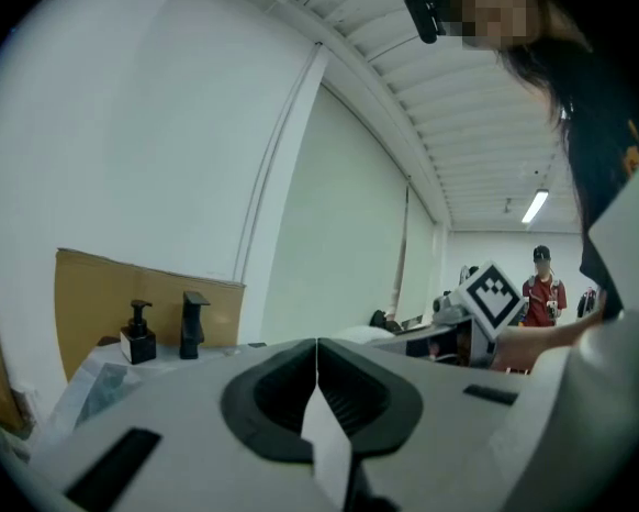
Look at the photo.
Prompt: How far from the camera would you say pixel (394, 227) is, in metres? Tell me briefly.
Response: Pixel (394, 227) has a depth from the camera of 1.743 metres.

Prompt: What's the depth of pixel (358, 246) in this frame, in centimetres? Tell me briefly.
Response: The camera sees pixel (358, 246) at a depth of 128.0 centimetres.

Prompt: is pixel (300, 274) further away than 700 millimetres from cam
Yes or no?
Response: Yes

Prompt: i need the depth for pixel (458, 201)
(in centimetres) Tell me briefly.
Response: The depth of pixel (458, 201) is 257.4 centimetres.

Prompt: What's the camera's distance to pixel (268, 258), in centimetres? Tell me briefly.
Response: Along the camera's viewing axis, pixel (268, 258) is 56.7 centimetres out.

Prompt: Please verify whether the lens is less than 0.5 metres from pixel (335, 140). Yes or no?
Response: No

